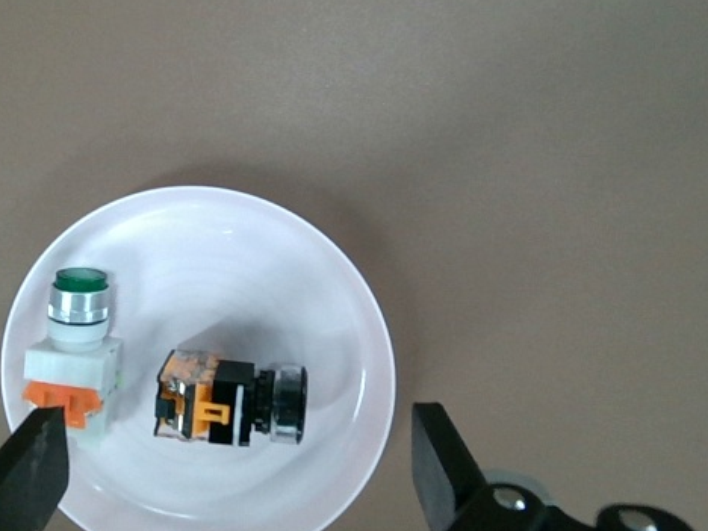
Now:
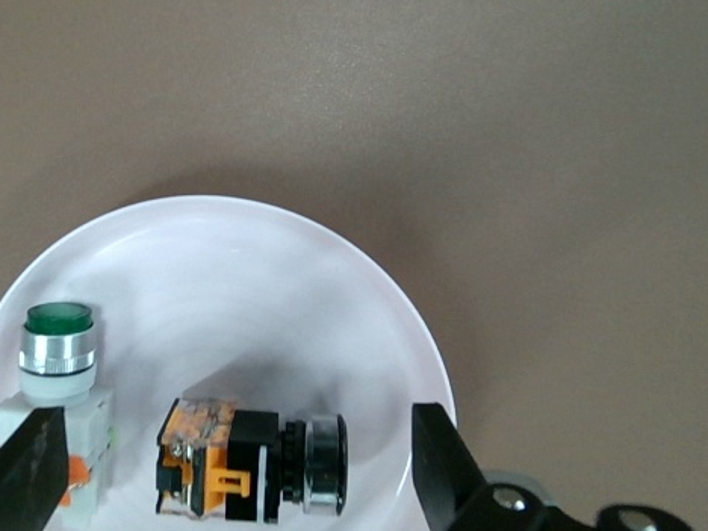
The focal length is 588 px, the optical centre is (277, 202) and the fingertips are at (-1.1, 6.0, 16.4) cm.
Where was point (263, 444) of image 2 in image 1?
[240, 384]
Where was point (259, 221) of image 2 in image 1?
[247, 210]
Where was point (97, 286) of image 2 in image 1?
[111, 256]
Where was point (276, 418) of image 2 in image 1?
[252, 367]
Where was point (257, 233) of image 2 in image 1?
[245, 219]
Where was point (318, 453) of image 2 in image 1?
[284, 394]
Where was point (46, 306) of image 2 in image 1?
[70, 269]
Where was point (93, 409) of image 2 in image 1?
[105, 353]
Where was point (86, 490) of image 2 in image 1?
[98, 418]
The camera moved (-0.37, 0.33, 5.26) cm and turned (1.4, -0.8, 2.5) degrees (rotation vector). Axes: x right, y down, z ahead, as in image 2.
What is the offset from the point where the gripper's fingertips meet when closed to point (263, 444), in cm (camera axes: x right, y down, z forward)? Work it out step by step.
In image 1: (240, 384)
Lens distortion: small
Corrected for the turn = (240, 384) rotated by (-1.4, 0.8, -2.5) degrees = (256, 401)
Disparity in y = 401 − 444 = -43 px
Pixels from centre = 401 − 202 = 199 px
Depth = (focal length × move down − pixels from centre × move ahead) / disparity = (588 × 0.33 − 199 × 5.26) / (-43) = (194.04 − 1046.74) / (-43) = -852.7 / (-43) = 19.8 cm
Right of the camera = (x − centre x) × depth / focal length = (263 − 277) × 19.8 / 588 = -0.5 cm
Down from the camera = (y − centre y) × depth / focal length = (444 − 202) × 19.8 / 588 = 8.1 cm
From the fingertips = (right, down, depth) − fingertips = (-0.5, 8.1, 19.8) − (-1.1, 6.0, 16.4) = (0.6, 2.1, 3.4) cm
Between the fingers? no
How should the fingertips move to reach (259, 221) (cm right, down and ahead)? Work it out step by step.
In image 1: (247, 210)
Lens distortion: small
Corrected for the turn = (247, 210) rotated by (-1.4, 0.8, -2.5) degrees = (256, 225)
Disparity in y = 225 − 221 = 4 px, too small to triangulate
Estimated depth ≈ 22.0 cm
Right of the camera = (x − centre x) × depth / focal length = (259 − 277) × 22.0 / 588 = -0.7 cm
Down from the camera = (y − centre y) × depth / focal length = (221 − 202) × 22.0 / 588 = 0.7 cm
From the fingertips = (right, down, depth) − fingertips = (-0.7, 0.7, 22.0) − (-1.1, 6.0, 16.4) = (0.4, -5.3, 5.6) cm
Between the fingers? no
